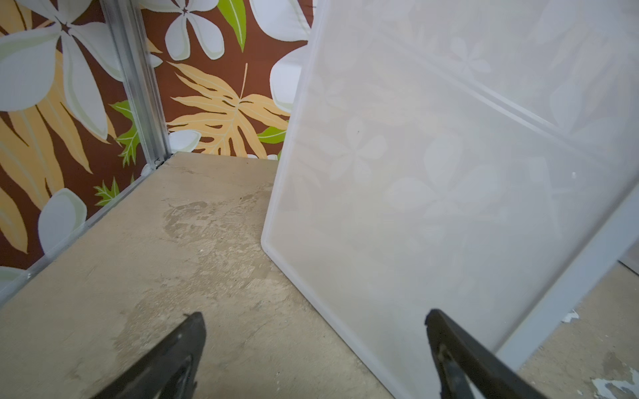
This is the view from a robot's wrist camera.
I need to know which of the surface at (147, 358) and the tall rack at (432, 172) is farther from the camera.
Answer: The tall rack at (432, 172).
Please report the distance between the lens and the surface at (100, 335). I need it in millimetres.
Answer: Around 185 millimetres.
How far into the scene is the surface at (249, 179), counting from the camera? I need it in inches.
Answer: Around 16 inches.
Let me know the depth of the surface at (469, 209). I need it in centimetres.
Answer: Around 13 centimetres.
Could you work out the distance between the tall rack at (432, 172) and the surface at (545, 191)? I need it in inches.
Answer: Around 2 inches.
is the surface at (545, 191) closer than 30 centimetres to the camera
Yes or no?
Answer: Yes.
